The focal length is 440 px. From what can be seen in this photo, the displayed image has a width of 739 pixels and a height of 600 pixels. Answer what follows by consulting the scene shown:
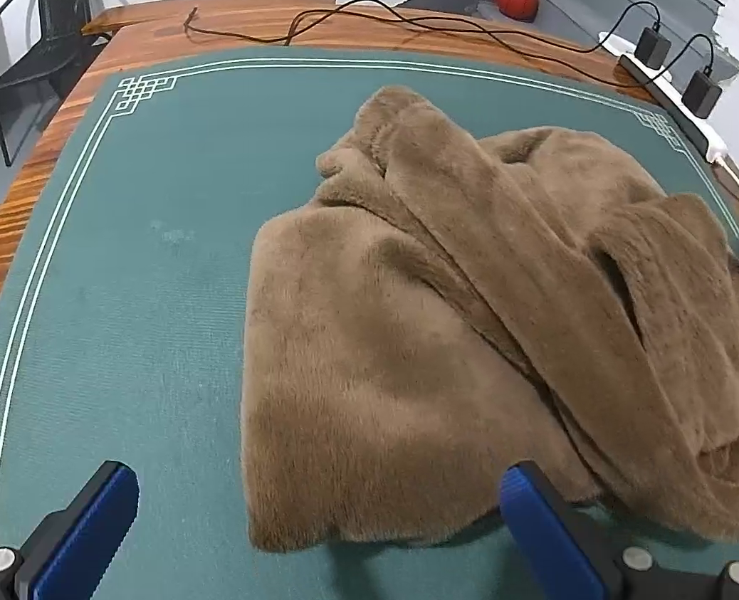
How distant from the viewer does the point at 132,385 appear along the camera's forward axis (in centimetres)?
22.3

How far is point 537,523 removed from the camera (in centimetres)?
8.5

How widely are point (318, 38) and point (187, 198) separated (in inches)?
12.38

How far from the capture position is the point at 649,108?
48.4 cm

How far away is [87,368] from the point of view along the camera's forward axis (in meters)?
0.224

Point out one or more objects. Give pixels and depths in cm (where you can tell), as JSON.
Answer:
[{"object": "power strip", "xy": [677, 97]}, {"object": "black chair", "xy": [43, 33], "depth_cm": 121.0}, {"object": "green mat", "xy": [143, 296], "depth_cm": 25.5}, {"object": "brown fuzzy coat", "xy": [478, 324]}]

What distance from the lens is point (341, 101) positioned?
15.24 inches

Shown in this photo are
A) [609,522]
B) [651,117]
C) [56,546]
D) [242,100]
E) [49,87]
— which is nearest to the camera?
[56,546]

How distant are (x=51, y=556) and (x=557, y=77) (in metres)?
0.627

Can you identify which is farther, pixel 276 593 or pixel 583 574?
pixel 276 593

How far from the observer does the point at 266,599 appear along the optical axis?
0.171 m

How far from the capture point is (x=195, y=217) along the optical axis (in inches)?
11.56

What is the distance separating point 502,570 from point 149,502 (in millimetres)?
191

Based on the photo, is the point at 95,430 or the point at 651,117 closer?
the point at 95,430

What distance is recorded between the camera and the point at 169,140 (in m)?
0.341

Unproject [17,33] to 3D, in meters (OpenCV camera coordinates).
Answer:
(-1.520, -1.280, 1.203)

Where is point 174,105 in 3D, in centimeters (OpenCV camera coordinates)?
(-18.6, -19.8, 37.1)

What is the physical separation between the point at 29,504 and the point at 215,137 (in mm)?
318
